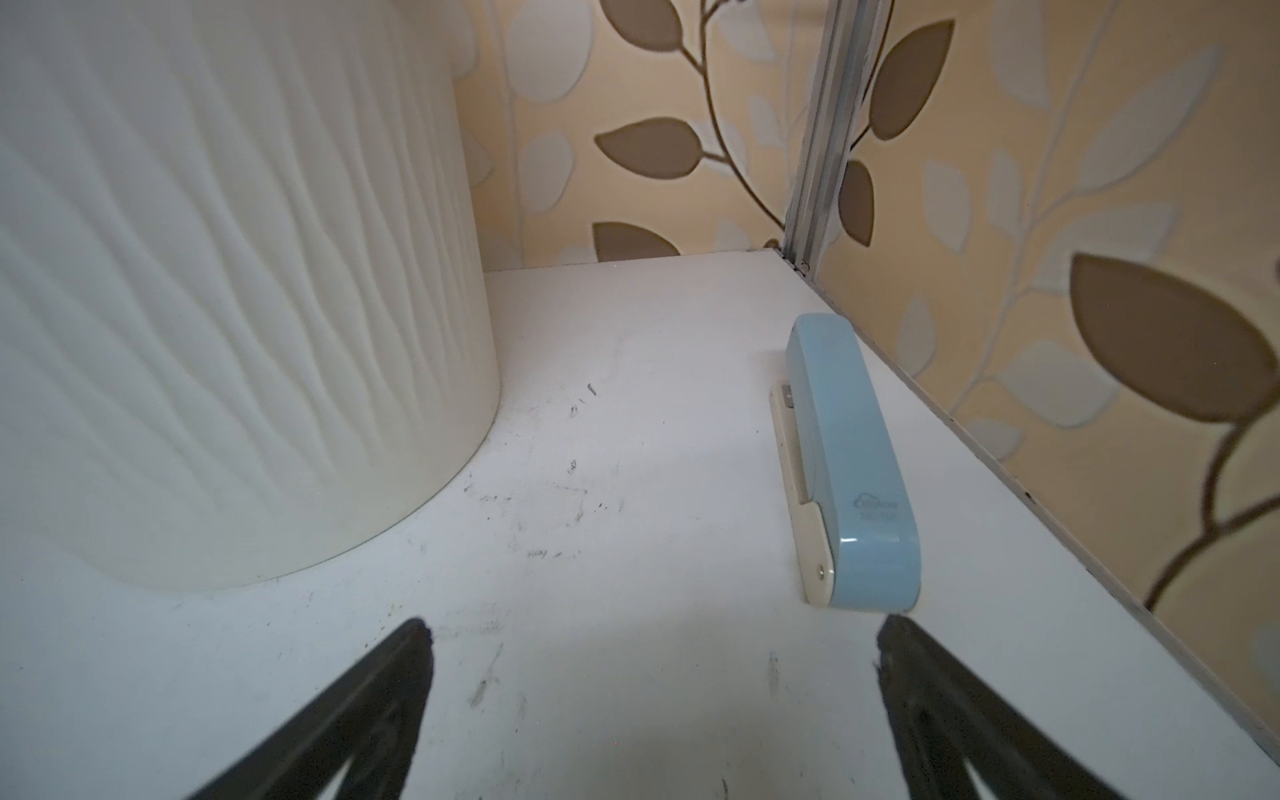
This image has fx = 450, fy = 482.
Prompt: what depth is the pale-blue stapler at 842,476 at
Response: It's about 0.193 m away.

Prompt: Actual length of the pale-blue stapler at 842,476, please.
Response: My estimate is 0.148 m.

